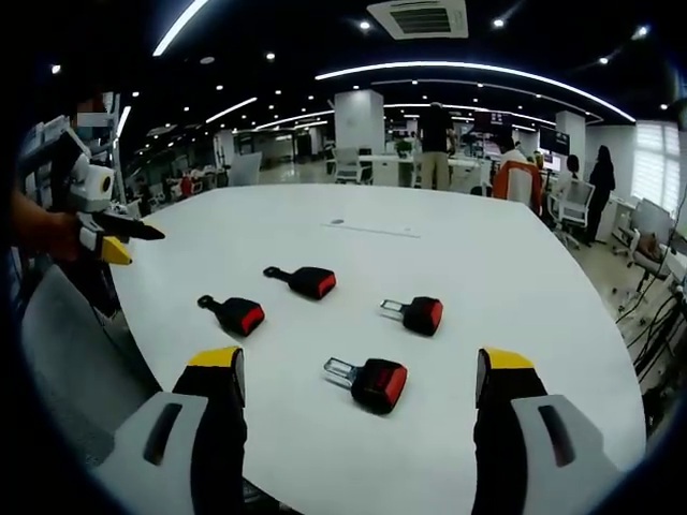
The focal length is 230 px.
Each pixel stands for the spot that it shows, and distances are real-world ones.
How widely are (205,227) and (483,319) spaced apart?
919 millimetres

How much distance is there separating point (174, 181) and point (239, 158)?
5.088 meters

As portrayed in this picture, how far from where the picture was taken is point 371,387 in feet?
0.622

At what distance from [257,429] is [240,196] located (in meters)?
1.346

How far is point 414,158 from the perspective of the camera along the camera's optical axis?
2809 mm

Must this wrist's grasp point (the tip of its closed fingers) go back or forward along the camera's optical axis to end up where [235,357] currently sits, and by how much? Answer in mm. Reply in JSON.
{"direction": "back", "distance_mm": 64}

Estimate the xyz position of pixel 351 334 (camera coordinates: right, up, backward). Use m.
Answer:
(0.002, -0.109, -0.291)

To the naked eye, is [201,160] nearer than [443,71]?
No

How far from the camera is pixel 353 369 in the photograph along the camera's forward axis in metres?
0.225

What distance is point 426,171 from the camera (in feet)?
8.440

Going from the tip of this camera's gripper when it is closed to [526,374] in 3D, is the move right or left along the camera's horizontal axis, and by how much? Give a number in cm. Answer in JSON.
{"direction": "right", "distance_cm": 5.0}

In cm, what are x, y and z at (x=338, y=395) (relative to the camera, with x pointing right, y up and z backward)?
(-1.2, -15.2, -20.8)

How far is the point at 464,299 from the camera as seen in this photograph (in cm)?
33.4

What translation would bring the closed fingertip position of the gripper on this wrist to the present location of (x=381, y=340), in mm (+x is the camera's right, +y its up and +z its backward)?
(37, -52, -152)

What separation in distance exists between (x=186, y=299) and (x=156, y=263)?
0.311m

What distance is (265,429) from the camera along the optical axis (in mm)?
165

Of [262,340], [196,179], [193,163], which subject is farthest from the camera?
[193,163]

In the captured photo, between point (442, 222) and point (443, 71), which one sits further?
point (443, 71)

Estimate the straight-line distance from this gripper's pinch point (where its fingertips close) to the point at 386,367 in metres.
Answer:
0.106

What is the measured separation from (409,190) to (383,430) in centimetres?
109.1

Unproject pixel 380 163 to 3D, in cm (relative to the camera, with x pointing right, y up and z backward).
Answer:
(42.7, 126.0, -302.9)

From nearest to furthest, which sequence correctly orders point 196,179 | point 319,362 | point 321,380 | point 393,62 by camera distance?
point 321,380 < point 319,362 < point 393,62 < point 196,179

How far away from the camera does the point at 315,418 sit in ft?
0.595

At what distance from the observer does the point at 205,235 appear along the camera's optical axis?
26.81 inches

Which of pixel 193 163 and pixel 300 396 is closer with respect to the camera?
pixel 300 396

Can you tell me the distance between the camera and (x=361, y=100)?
4.597 meters

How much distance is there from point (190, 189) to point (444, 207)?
5977 mm
